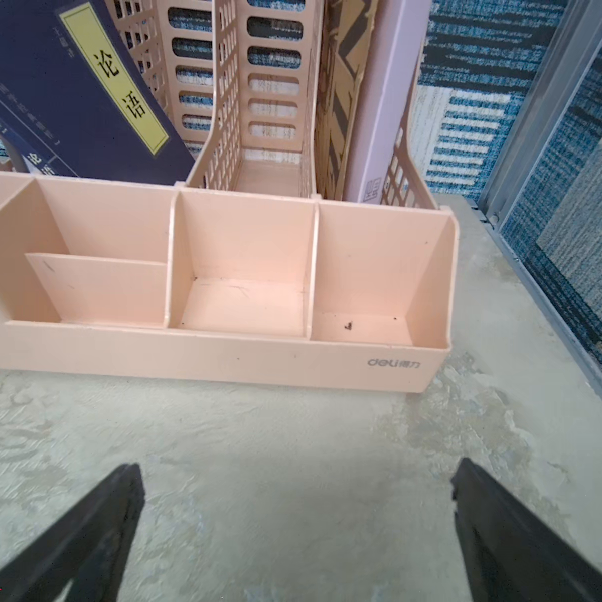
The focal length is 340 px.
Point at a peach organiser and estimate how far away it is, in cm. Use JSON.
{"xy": [136, 359], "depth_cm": 19.7}
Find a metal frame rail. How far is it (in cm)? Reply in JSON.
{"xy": [552, 104], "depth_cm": 38.2}
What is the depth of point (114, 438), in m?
0.19
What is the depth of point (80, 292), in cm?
20.2
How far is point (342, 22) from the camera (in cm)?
21.3
